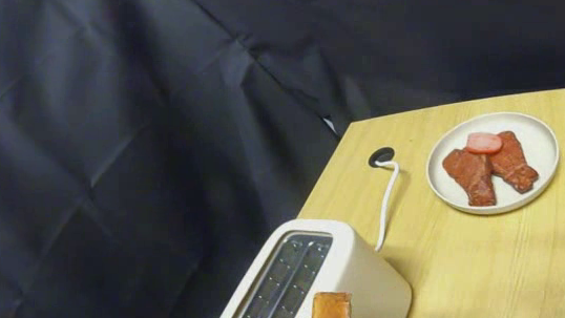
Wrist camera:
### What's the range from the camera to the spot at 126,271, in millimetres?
About 786 millimetres

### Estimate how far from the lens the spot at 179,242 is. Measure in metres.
About 0.896 metres

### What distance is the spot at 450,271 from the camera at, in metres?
About 0.370 metres

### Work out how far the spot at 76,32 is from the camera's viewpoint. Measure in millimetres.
About 793 millimetres

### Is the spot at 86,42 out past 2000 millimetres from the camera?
No

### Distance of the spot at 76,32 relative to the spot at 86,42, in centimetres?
About 6.1 centimetres

